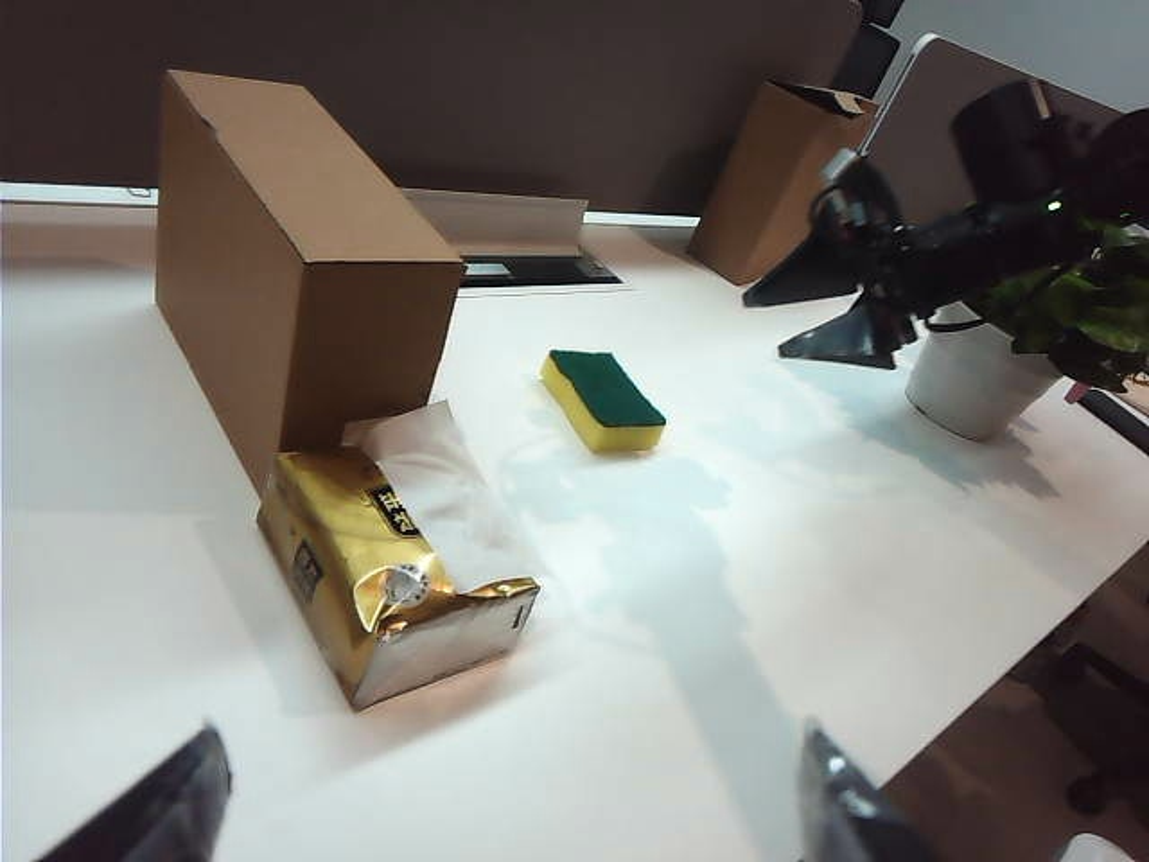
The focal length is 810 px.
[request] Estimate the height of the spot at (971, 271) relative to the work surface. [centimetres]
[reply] 25.1
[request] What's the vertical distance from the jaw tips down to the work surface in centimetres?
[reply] 28.6
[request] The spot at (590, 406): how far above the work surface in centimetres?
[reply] 2.8
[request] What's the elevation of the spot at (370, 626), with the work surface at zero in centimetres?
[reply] 5.0
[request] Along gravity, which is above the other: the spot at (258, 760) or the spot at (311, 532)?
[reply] spot at (311, 532)
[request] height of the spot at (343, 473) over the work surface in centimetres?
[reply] 6.2
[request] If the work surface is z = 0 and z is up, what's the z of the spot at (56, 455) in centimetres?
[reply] 0.0
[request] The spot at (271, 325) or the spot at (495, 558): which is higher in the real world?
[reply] spot at (271, 325)
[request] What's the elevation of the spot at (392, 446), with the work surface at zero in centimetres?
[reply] 6.7
